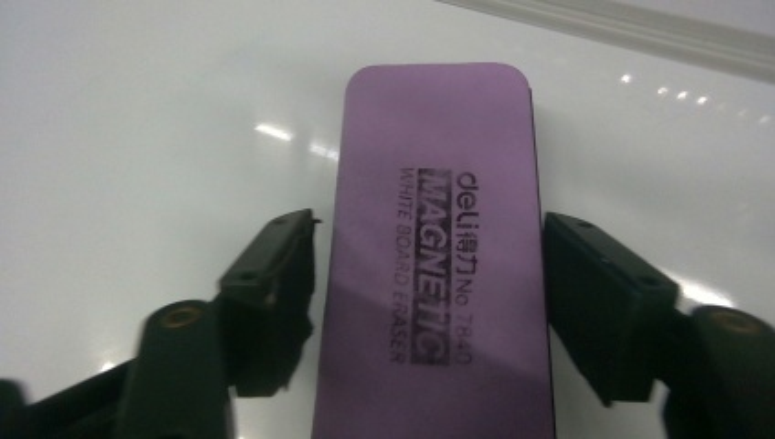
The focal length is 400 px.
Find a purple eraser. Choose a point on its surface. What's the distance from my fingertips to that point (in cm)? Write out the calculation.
Where the fingertips would meet: pixel (418, 242), depth ≈ 11.2 cm
Purple eraser: pixel (434, 352), depth ≈ 7.8 cm
Ahead = object depth - fingertip depth = 7.8 - 11.2 = -3.4 cm
Right of the fingertips ≈ 0.0 cm
Down from the fingertips ≈ 2.0 cm
Total distance = √(ahead² + right² + down²) = √((-3.4)² + 0.0² + 2.0²) = 3.9 cm
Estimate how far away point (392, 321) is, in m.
0.08
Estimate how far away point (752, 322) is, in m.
0.06
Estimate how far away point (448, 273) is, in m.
0.08
